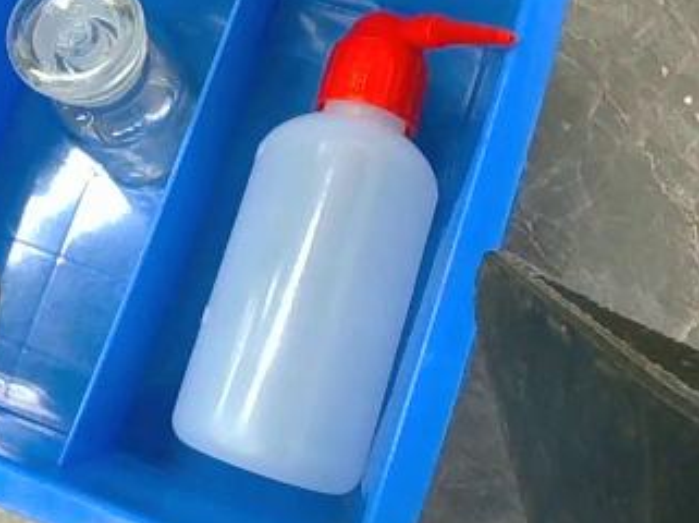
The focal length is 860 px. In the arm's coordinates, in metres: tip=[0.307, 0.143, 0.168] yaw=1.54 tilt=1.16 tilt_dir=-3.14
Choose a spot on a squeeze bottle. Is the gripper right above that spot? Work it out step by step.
Squeeze bottle: pixel (303, 319)
Spot straight below the gripper: (262, 335)
Gap right in the picture ≈ 0.012 m
Gap up in the picture ≈ 0.004 m
Picture right, in the arm's axes = (cos(yaw), sin(yaw)) = (cos(1.54), sin(1.54)) = (0.031, 1.000)
Picture up, in the arm's axes = (-sin(yaw), cos(yaw)) = (-1.000, 0.031)
Move = gap right · picture right + gap up · picture up = 0.012 · (0.031, 1.000) + 0.004 · (-1.000, 0.031) = (-0.004, 0.012) m
New position = tip + move = (0.307, 0.143) + (-0.004, 0.012) = (0.303, 0.155) m
Distance to move = √((-0.004)² + 0.012²) = 0.013 m
Lined up (within 0.02 m)? 0.013 < 0.02, so yes
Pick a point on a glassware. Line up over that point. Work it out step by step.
Glassware: pixel (81, 46)
Spot straight below the gripper: (262, 335)
Gap right in the picture ≈ -0.045 m
Gap up in the picture ≈ 0.074 m
Picture right, in the arm's axes = (cos(yaw), sin(yaw)) = (cos(1.54), sin(1.54)) = (0.031, 1.000)
Picture up, in the arm's axes = (-sin(yaw), cos(yaw)) = (-1.000, 0.031)
Move = gap right · picture right + gap up · picture up = -0.045 · (0.031, 1.000) + 0.074 · (-1.000, 0.031) = (-0.075, -0.043) m
New position = tip + move = (0.307, 0.143) + (-0.075, -0.043) = (0.232, 0.100) m
Distance to move = √((-0.075)² + (-0.043)²) = 0.086 m
Lined up to begin with (within 0.02 m)? 0.086 ≥ 0.02, so no
